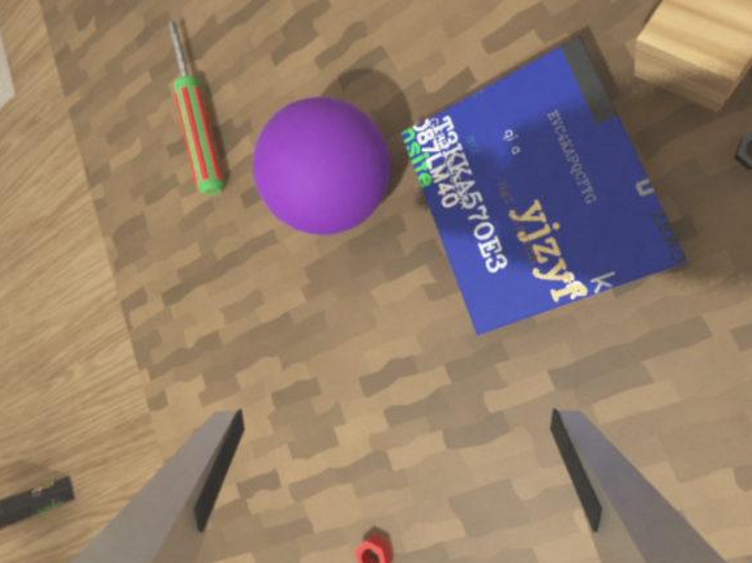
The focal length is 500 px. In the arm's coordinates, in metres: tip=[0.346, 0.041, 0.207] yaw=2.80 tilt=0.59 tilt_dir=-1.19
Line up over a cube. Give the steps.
Cube: at (713, 26)
Spot straight below the gripper: (493, 361)
Offset right in the picture ≈ 0.090 m
Offset up in the picture ≈ 0.127 m
Picture right, in the arm's axes = (cos(yaw), sin(yaw)) = (cos(2.80), sin(2.80)) = (-0.942, 0.335)
Picture up, in the arm's axes = (-sin(yaw), cos(yaw)) = (-0.335, -0.942)
Move = offset right · picture right + offset up · picture up = 0.090 · (-0.942, 0.335) + 0.127 · (-0.335, -0.942) = (-0.127, -0.089) m
Goal = tip + move = (0.346, 0.041) + (-0.127, -0.089) = (0.219, -0.048) m
Distance to move = √((-0.127)² + (-0.089)²) = 0.155 m
Lined up before moving (within 0.02 m)? 0.155 ≥ 0.02, so no
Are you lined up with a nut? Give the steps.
Nut: at (379, 549)
Spot straight below the gripper: (493, 361)
Offset right in the picture ≈ -0.057 m
Offset up in the picture ≈ -0.096 m
Picture right, in the arm's axes = (cos(yaw), sin(yaw)) = (cos(2.80), sin(2.80)) = (-0.942, 0.335)
Picture up, in the arm's axes = (-sin(yaw), cos(yaw)) = (-0.335, -0.942)
Move = offset right · picture right + offset up · picture up = -0.057 · (-0.942, 0.335) + (-0.096) · (-0.335, -0.942) = (0.086, 0.071) m
Goal = tip + move = (0.346, 0.041) + (0.086, 0.071) = (0.432, 0.112) m
Distance to move = √(0.086² + 0.071²) = 0.112 m
Lined up (within 0.02 m)? 0.112 ≥ 0.02, so no
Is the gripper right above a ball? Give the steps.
Ball: at (321, 166)
Spot straight below the gripper: (493, 361)
Offset right in the picture ≈ -0.058 m
Offset up in the picture ≈ 0.089 m
Picture right, in the arm's axes = (cos(yaw), sin(yaw)) = (cos(2.80), sin(2.80)) = (-0.942, 0.335)
Picture up, in the arm's axes = (-sin(yaw), cos(yaw)) = (-0.335, -0.942)
Move = offset right · picture right + offset up · picture up = -0.058 · (-0.942, 0.335) + 0.089 · (-0.335, -0.942) = (0.025, -0.103) m
Goal = tip + move = (0.346, 0.041) + (0.025, -0.103) = (0.371, -0.062) m
Distance to move = √(0.025² + (-0.103)²) = 0.106 m
Lined up (within 0.02 m)? 0.106 ≥ 0.02, so no
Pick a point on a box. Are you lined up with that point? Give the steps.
Box: at (540, 192)
Spot straight below the gripper: (493, 361)
Offset right in the picture ≈ 0.027 m
Offset up in the picture ≈ 0.076 m
Picture right, in the arm's axes = (cos(yaw), sin(yaw)) = (cos(2.80), sin(2.80)) = (-0.942, 0.335)
Picture up, in the arm's axes = (-sin(yaw), cos(yaw)) = (-0.335, -0.942)
Move = offset right · picture right + offset up · picture up = 0.027 · (-0.942, 0.335) + 0.076 · (-0.335, -0.942) = (-0.051, -0.063) m
Goal = tip + move = (0.346, 0.041) + (-0.051, -0.063) = (0.295, -0.022) m
Distance to move = √((-0.051)² + (-0.063)²) = 0.081 m
Lined up (within 0.02 m)? 0.081 ≥ 0.02, so no
